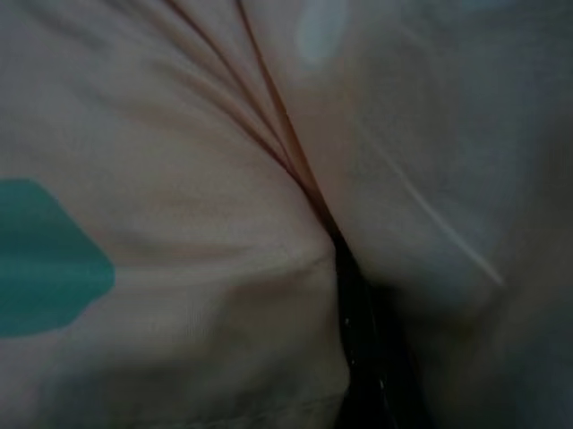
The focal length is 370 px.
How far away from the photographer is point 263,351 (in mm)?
71

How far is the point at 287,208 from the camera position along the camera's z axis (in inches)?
3.04

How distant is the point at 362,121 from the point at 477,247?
0.031 metres

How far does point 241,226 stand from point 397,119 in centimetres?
3.7

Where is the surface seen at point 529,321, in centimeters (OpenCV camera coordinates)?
(4.5, 2.0, 6.7)

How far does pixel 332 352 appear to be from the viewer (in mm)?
70

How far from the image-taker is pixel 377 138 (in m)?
0.068

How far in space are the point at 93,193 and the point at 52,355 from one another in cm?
3.3

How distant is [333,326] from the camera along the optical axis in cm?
7.2

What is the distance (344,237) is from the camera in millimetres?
75

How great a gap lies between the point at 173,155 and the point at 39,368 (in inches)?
1.94

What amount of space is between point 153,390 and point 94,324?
0.017 m

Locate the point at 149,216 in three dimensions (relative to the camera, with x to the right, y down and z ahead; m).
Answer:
(-0.029, 0.001, 0.075)

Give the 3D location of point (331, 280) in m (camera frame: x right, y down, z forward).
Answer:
(0.009, 0.013, 0.074)

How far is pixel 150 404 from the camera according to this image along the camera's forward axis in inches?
2.69

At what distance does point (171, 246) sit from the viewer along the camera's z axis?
0.246 ft

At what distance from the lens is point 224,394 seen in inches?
2.74
